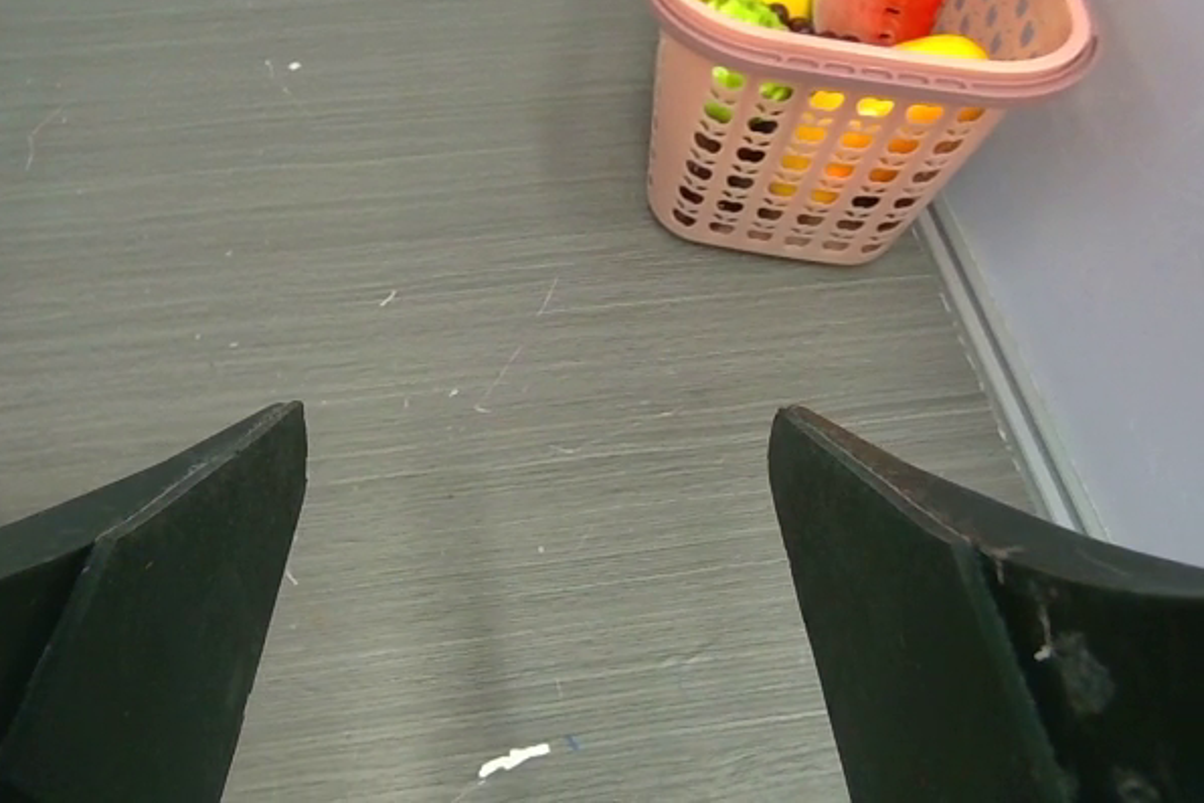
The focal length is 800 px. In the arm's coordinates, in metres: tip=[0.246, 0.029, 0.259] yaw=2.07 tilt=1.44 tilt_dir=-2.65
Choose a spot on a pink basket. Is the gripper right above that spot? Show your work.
Pink basket: at (806, 176)
Spot straight below the gripper: (524, 659)
Error right in the image ≈ 0.138 m
Error up in the image ≈ 0.213 m
Image right, in the arm's axes = (cos(yaw), sin(yaw)) = (cos(2.07), sin(2.07)) = (-0.479, 0.878)
Image up, in the arm's axes = (-sin(yaw), cos(yaw)) = (-0.878, -0.479)
Move = error right × image right + error up × image up = 0.138 × (-0.479, 0.878) + 0.213 × (-0.878, -0.479) = (-0.253, 0.019) m
Target = tip + move = (0.246, 0.029) + (-0.253, 0.019) = (-0.007, 0.048) m
Length of the move = √((-0.253)² + 0.019²) = 0.254 m
Lined up (within 0.02 m)? 0.254 ≥ 0.02, so no
